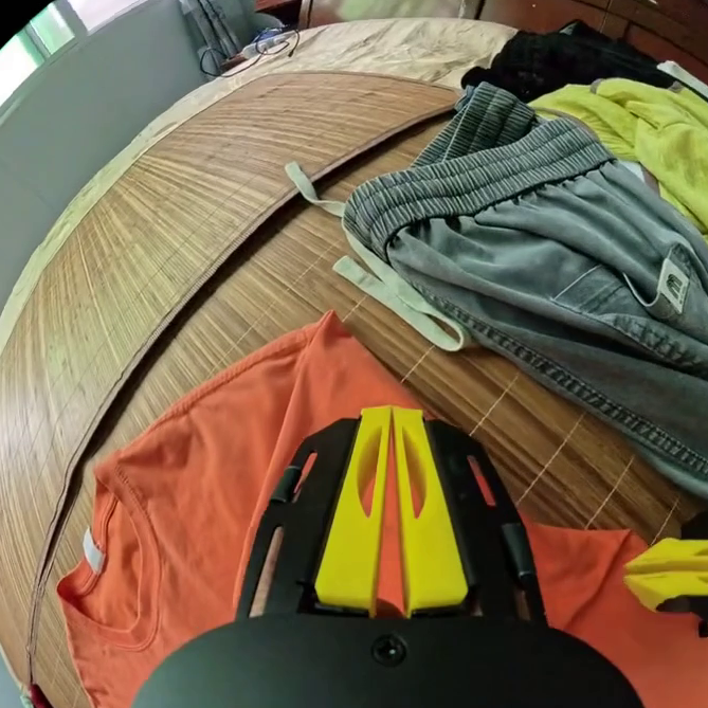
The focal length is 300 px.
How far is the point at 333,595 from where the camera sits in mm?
52

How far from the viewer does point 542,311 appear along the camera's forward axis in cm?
13.9

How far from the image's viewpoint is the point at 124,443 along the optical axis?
0.236 m

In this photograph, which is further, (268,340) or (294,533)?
(268,340)

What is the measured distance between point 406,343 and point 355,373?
1.72 inches

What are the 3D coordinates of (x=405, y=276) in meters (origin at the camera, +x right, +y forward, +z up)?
(0.035, 0.207, 0.055)

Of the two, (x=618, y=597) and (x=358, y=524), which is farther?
(x=618, y=597)

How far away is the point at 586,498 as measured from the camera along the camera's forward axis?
5.68 inches

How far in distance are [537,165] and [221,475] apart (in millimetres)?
325

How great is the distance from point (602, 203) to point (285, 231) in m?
0.264

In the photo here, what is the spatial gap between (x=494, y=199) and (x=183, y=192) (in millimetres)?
417

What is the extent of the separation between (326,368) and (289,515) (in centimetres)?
13.9

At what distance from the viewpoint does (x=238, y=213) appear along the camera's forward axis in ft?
1.004

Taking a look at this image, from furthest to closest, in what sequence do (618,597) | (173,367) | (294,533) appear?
1. (173,367)
2. (618,597)
3. (294,533)

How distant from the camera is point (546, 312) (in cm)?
13.7

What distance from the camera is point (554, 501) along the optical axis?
150 millimetres

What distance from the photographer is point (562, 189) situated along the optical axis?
0.536 ft

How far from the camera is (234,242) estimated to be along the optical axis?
283 mm

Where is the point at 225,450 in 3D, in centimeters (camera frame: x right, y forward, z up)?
(-9.7, 20.6, -6.7)

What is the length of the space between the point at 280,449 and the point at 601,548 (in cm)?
23.0

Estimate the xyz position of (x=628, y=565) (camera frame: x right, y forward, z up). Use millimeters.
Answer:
(190, 112, -136)

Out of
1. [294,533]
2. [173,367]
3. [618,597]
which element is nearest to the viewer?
[294,533]

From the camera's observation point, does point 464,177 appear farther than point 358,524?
Yes
